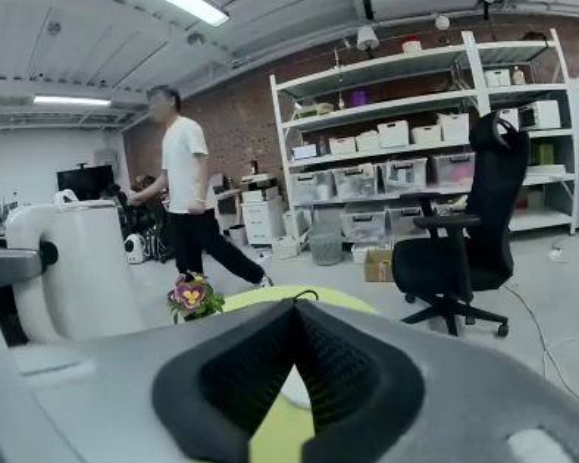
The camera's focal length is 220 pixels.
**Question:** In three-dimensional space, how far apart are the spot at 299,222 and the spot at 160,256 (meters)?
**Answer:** 1.90 meters

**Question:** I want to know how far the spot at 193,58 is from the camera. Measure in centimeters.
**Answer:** 246 centimeters

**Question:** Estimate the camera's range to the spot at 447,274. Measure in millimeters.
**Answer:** 791 millimeters

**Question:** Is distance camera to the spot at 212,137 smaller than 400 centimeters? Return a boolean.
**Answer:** True

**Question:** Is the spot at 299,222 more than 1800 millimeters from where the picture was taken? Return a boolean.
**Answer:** True

